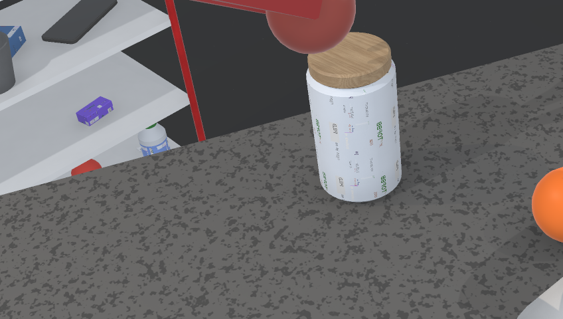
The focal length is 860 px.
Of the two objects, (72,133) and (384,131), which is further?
(72,133)

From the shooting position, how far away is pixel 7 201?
2.990ft

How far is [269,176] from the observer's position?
2.909ft

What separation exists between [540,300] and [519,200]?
43.6cm

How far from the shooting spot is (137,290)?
783 millimetres

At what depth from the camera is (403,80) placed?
245.3 centimetres

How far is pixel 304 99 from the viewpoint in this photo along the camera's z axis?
2446 mm

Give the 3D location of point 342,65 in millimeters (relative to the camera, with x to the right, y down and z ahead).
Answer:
(54, -83, 757)

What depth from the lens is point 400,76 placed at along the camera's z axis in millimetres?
2474

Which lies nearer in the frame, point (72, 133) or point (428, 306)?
point (428, 306)

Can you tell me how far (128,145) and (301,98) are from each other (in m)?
0.78

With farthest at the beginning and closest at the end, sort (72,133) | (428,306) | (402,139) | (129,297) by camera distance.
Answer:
1. (72,133)
2. (402,139)
3. (129,297)
4. (428,306)

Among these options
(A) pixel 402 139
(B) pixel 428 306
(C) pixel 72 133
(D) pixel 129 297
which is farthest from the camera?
(C) pixel 72 133

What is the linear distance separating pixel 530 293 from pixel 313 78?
0.26 m

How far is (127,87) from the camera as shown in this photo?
1649 millimetres

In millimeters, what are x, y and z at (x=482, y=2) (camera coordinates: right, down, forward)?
(643, -499, 2737)

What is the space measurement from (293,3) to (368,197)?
49.2cm

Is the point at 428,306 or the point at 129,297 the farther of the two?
the point at 129,297

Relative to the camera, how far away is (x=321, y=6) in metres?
0.36

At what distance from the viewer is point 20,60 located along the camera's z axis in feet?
4.74

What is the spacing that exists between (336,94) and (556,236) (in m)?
0.23

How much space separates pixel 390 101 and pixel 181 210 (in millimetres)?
240

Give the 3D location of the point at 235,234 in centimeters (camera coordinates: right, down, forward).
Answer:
(-4.4, 7.2, 82.5)
